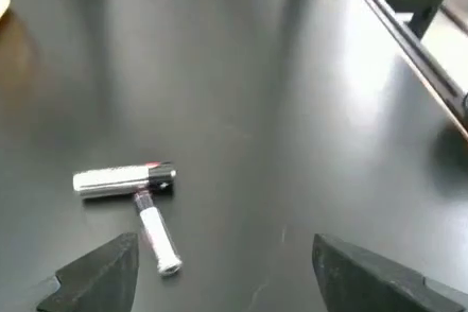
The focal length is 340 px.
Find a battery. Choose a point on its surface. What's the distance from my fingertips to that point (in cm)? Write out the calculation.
Where the fingertips would meet: at (226, 252), depth: about 11.0 cm
Battery: at (121, 180), depth: about 18.2 cm
Forward = object depth - fingertip depth = 18.2 - 11.0 = 7.2 cm
Right of the fingertips: about -4.9 cm
Down from the fingertips: about -2.5 cm
Straight-line distance = sqrt(forward^2 + right^2 + down^2) = sqrt(7.2^2 + (-4.9)^2 + (-2.5)^2) = 9.1 cm
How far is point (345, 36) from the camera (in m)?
0.331
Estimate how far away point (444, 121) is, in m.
0.247
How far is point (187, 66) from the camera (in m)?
0.283
